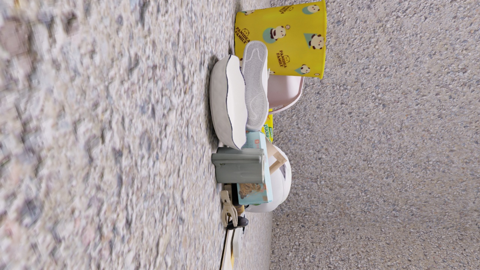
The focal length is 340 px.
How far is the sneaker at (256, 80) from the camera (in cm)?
90.5
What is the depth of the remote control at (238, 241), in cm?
99.1
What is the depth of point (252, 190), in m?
0.82
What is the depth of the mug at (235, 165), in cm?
76.2
